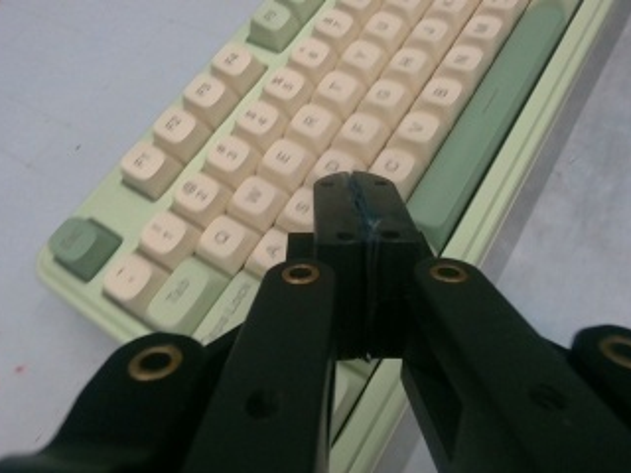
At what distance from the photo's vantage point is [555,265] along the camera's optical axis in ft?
0.50

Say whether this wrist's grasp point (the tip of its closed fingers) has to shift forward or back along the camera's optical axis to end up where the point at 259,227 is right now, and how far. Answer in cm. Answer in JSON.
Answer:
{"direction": "forward", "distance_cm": 4.5}

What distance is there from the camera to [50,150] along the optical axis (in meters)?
0.23

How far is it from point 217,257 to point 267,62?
0.311ft

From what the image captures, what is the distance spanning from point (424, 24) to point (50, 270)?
6.96 inches

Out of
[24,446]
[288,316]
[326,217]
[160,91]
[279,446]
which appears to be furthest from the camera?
[160,91]

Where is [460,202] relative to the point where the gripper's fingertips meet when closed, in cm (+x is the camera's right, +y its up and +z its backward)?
(4.1, 0.7, -3.6)

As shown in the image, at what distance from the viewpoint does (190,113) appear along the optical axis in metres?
0.17

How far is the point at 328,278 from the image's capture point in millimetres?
77

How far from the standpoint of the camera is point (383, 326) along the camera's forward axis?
0.09m

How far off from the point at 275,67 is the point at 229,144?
0.156ft

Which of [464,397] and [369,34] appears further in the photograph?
[369,34]

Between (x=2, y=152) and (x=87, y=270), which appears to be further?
(x=2, y=152)

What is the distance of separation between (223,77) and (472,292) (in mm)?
145

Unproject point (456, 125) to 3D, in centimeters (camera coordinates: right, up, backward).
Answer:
(5.3, 4.2, -15.8)

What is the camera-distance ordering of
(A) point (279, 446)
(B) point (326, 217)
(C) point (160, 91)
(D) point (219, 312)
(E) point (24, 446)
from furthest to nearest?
1. (C) point (160, 91)
2. (E) point (24, 446)
3. (D) point (219, 312)
4. (B) point (326, 217)
5. (A) point (279, 446)

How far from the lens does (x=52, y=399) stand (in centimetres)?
16.9

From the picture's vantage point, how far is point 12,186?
22.8cm

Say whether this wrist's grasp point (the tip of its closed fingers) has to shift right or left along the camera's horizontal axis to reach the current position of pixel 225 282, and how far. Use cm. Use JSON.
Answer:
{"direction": "left", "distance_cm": 3.8}

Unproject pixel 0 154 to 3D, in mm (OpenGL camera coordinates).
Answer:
(-175, 45, -241)

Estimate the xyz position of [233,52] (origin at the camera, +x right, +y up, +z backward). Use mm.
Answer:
(-34, 78, -181)

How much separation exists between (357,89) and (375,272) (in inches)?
4.20

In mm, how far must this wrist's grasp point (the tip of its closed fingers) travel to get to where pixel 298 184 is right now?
55

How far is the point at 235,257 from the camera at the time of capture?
5.78 inches

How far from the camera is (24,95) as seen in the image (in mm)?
261

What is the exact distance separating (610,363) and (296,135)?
5.08 inches

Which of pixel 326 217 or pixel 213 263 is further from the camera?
pixel 213 263
